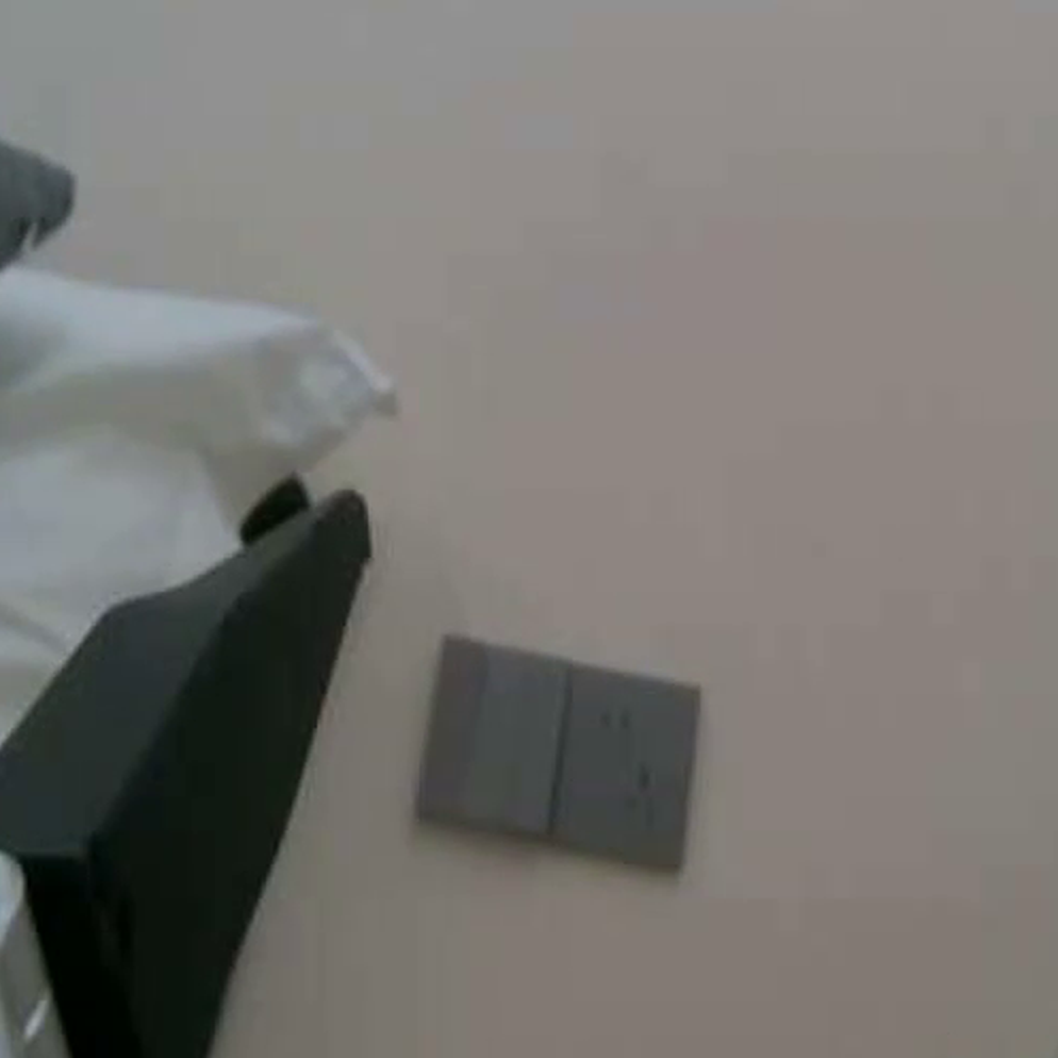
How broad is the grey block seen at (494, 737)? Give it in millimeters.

81 millimeters

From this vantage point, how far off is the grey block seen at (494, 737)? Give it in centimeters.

65 centimeters

